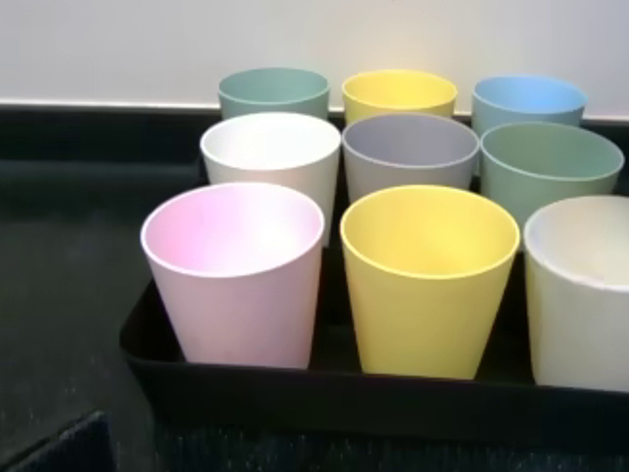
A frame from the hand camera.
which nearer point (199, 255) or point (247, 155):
point (199, 255)
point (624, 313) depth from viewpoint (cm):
22.6
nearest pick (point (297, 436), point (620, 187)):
point (297, 436)
